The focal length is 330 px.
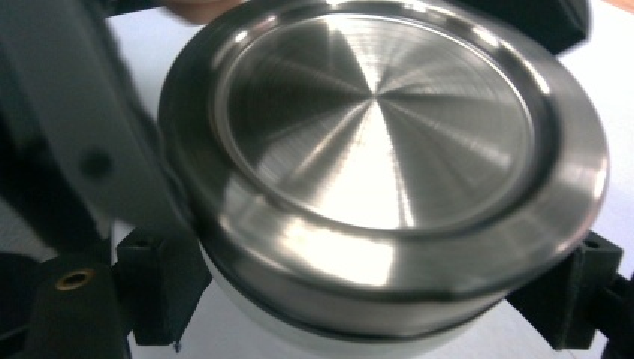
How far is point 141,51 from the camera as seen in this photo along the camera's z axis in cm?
33.6

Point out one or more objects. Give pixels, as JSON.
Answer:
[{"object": "white container", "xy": [352, 338]}, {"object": "lid", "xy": [374, 127]}]

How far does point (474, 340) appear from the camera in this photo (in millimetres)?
154

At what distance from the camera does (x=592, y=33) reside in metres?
0.308

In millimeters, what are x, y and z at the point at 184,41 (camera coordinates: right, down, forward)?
(-141, -147, 345)

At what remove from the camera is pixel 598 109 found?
0.811 ft

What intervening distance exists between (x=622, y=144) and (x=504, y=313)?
0.161 m

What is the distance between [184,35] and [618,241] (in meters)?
0.406

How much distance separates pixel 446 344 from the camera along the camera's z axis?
153mm

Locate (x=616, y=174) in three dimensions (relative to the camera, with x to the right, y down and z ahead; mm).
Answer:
(194, -3, 209)

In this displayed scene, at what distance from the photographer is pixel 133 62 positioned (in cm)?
32.6

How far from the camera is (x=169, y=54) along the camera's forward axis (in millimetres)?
332

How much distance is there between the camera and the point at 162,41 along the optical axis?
1.142 feet
